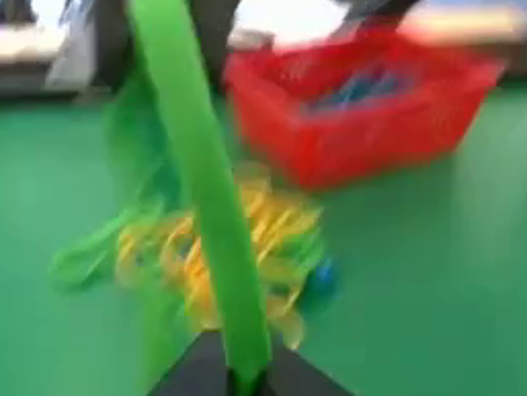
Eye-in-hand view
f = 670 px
Query: Guess how far the red basket at (x=335, y=146) is from the lens.
1: 22.6cm
2: 40.3cm
3: 72.0cm
Result: 2: 40.3cm
Query: Confirm or deny: the red basket at (x=335, y=146) is wider than 39cm.
1: Yes
2: No
Result: 2: No
